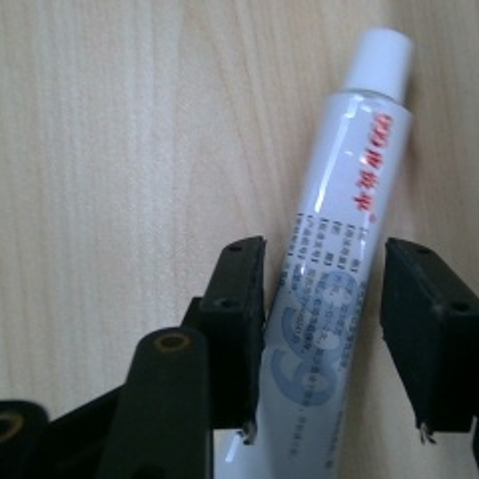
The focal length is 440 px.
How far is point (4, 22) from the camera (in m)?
0.13
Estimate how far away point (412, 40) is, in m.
0.12
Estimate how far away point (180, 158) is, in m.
0.12
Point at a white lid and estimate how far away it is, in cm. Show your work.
Position in the image: (380, 70)
Opposite edges: (355, 56), (407, 69)
Span in pixels = √((407 - 355)² + (69 - 56)²) = 54 px
Real span ≈ 1.4 cm
Depth = focal length · real span / span in pixels = 440 · 1.4 / 54 = 11.4 cm
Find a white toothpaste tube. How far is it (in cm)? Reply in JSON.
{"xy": [362, 138], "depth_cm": 9.9}
